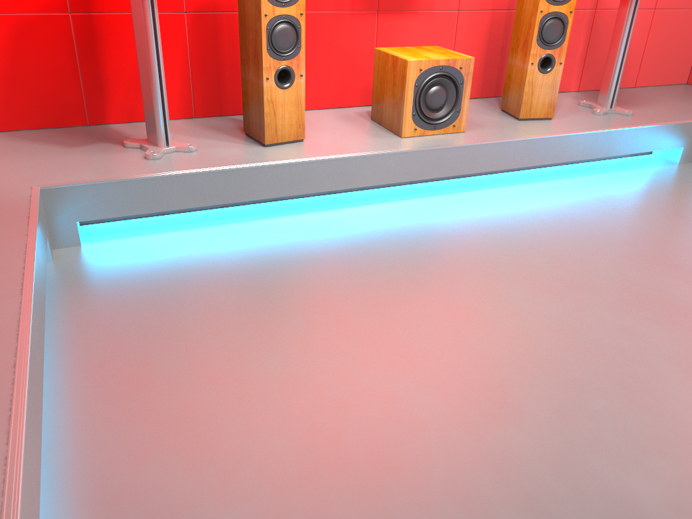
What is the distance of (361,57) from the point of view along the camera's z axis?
3254 millimetres

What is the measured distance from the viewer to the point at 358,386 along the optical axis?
164cm

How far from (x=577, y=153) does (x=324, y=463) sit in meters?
2.36

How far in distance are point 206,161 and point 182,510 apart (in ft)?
5.08

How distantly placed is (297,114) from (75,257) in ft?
3.67

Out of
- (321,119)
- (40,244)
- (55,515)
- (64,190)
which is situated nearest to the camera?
(55,515)

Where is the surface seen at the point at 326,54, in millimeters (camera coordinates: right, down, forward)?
(-105, -1085, 3170)

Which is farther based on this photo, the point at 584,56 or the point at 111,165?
the point at 584,56

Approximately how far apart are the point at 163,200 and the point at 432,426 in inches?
56.0

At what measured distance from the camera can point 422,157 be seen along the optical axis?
108 inches

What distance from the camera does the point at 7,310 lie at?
4.80 ft

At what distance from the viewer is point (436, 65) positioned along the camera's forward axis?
9.08 feet

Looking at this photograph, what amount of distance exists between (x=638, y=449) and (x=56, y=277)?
1.89m

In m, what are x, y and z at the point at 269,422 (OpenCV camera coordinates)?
(-0.19, 0.41, 1.51)

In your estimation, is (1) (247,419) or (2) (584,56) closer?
(1) (247,419)

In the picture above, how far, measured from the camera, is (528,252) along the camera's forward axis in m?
2.40

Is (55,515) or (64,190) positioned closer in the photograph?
(55,515)

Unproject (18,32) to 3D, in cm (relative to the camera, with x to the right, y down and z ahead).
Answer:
(-142, -98, 259)

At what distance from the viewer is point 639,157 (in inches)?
140

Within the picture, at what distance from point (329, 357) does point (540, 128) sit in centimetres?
197

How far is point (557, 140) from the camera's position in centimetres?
302

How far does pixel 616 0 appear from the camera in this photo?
147 inches

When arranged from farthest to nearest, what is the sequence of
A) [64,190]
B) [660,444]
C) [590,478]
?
[64,190], [660,444], [590,478]
